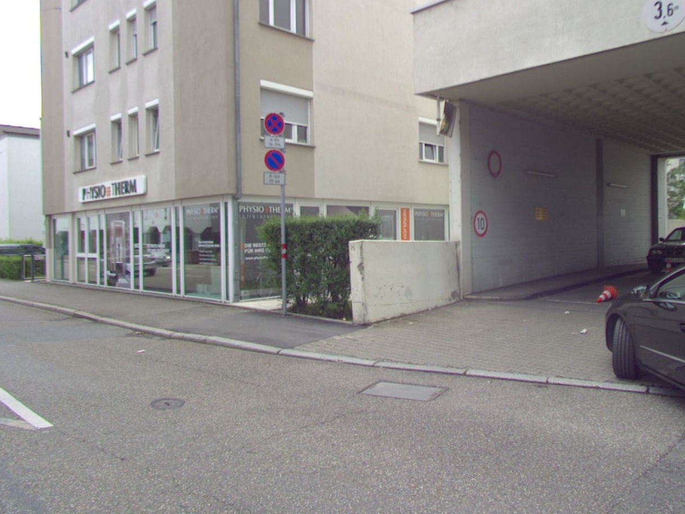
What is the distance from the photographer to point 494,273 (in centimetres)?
1183

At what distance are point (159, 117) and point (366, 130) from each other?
5.69 meters

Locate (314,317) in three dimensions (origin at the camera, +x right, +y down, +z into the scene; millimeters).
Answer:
(-507, 1105, 10584)

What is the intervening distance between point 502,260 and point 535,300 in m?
1.36

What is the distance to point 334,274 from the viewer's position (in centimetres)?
990

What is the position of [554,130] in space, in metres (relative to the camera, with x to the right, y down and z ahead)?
(5.40, -3.12, 13.71)

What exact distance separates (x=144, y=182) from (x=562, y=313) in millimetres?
11810

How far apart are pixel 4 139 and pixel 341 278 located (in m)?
50.7

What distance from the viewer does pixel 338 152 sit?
601 inches

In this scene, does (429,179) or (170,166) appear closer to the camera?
(170,166)

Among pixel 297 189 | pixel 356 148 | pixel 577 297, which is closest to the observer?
pixel 577 297

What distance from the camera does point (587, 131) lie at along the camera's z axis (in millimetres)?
14619

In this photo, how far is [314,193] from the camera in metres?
14.7

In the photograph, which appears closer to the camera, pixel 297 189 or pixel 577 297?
pixel 577 297

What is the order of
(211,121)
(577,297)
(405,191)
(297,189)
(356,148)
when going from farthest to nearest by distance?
(405,191), (356,148), (297,189), (211,121), (577,297)

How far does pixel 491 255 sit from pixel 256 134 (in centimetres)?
620

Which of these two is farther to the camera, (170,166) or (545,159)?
(170,166)

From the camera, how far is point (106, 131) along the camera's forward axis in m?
18.0

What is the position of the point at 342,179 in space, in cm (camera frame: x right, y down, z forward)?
(1, -207, 1538)

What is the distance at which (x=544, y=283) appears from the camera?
498 inches

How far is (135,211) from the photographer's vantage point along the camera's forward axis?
17068 millimetres

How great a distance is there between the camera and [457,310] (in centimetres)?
1030

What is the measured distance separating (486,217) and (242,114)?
6.15 metres
